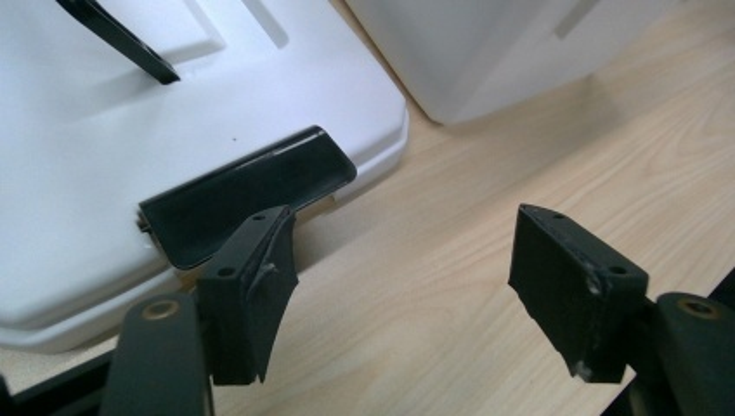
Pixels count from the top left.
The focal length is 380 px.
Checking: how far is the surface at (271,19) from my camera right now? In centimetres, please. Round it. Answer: Approximately 18 cm.
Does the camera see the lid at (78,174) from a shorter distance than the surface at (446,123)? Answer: yes
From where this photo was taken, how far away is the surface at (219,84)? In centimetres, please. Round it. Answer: It's roughly 15 cm from the lens.
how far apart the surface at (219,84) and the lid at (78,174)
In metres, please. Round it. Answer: approx 0.06 m
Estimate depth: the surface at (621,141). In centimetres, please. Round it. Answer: Somewhere near 24 cm.
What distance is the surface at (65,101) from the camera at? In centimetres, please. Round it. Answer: It's roughly 13 cm from the lens.
